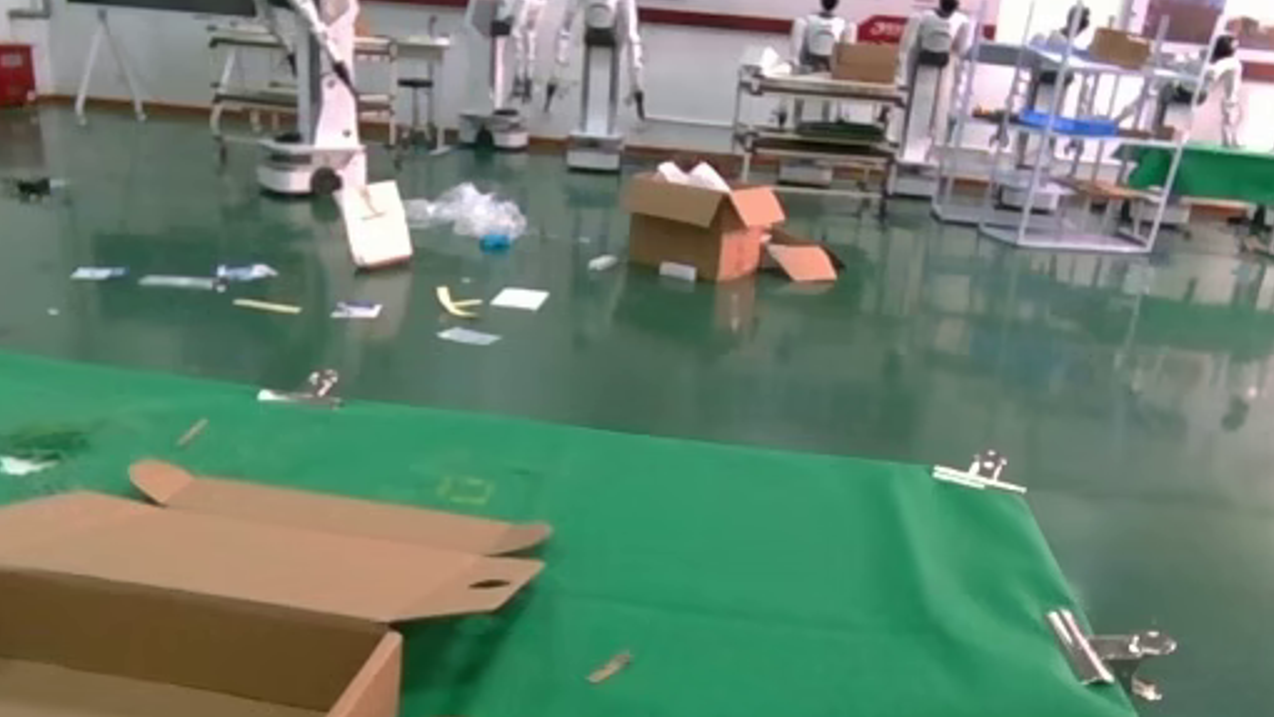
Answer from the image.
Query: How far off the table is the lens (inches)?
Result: 12.6in
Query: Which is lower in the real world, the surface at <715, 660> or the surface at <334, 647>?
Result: the surface at <715, 660>
